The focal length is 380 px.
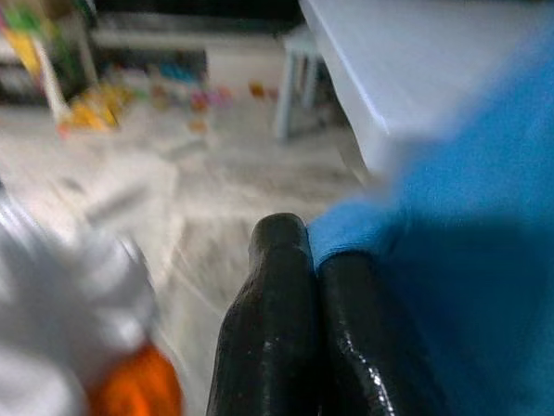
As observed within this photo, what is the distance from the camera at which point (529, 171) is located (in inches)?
3.48

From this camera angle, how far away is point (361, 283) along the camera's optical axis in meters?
0.065

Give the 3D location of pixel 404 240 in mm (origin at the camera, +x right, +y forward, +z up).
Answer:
(29, 87, -8)

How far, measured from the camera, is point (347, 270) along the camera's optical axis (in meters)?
0.068

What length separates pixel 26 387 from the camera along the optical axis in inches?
7.98

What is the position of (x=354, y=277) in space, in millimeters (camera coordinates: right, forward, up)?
(14, 66, -12)

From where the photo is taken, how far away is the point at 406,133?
0.300 metres

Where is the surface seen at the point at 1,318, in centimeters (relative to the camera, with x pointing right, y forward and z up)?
(-15.8, 21.5, -6.3)

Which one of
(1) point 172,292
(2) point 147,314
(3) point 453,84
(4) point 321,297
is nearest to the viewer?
(4) point 321,297

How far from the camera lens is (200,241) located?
1.200 m

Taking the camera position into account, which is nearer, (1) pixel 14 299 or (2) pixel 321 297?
(2) pixel 321 297

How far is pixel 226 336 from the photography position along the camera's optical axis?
0.062m

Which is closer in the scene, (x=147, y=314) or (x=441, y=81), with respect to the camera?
(x=147, y=314)

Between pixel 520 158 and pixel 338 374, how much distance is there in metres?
0.070

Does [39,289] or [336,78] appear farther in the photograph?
[336,78]

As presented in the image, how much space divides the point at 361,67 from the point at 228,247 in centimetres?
85.4

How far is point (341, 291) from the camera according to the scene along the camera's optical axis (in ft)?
0.212

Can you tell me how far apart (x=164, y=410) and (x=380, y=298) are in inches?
9.95

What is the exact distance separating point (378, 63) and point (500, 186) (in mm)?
393

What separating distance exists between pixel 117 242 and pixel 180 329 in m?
0.707

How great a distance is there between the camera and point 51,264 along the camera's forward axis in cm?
26.0

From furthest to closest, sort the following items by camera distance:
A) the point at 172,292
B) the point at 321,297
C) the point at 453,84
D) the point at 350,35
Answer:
the point at 172,292, the point at 350,35, the point at 453,84, the point at 321,297

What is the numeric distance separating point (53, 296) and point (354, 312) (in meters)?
0.257
